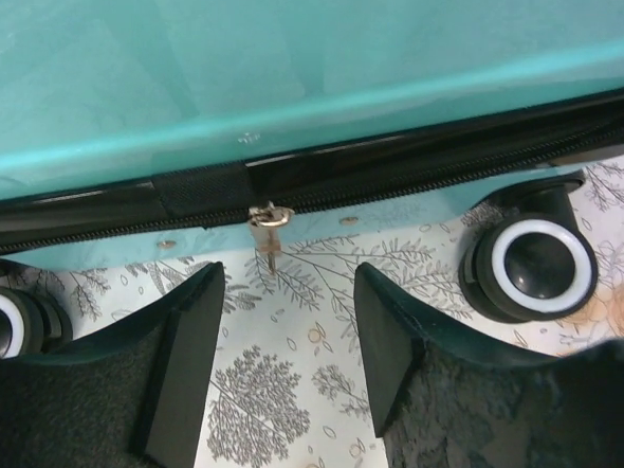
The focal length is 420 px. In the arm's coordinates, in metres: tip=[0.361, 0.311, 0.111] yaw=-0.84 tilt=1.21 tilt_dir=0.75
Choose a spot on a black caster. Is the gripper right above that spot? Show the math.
Black caster: pixel (531, 269)
Where the gripper would land: (298, 311)
Error right in the image ≈ 0.118 m
Error up in the image ≈ 0.013 m
Image right, in the arm's axes = (cos(yaw), sin(yaw)) = (cos(-0.84), sin(-0.84)) = (0.667, -0.745)
Image up, in the arm's axes = (-sin(yaw), cos(yaw)) = (0.745, 0.667)
Move = error right × image right + error up × image up = 0.118 × (0.667, -0.745) + 0.013 × (0.745, 0.667) = (0.088, -0.079) m
New position = tip + move = (0.361, 0.311) + (0.088, -0.079) = (0.449, 0.232) m
Distance to move = √(0.088² + (-0.079)²) = 0.118 m
Lined up (within 0.02 m)? 0.118 ≥ 0.02, so no
